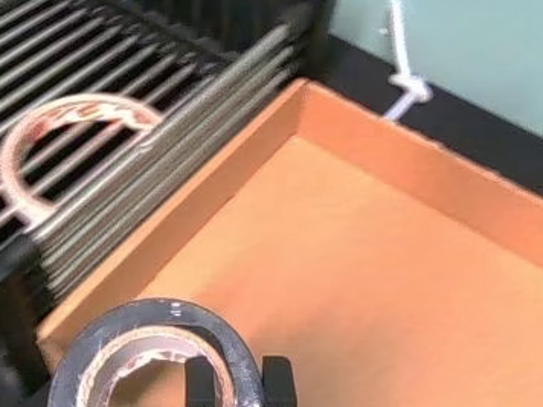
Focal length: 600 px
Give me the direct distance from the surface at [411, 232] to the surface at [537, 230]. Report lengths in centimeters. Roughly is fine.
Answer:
6 cm
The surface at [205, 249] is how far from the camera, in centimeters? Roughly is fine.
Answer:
30 cm
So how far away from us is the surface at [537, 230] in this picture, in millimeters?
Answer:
310 mm
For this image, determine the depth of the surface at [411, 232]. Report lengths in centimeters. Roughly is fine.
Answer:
33 cm
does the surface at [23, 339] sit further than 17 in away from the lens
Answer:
No
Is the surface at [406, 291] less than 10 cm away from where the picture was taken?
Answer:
No
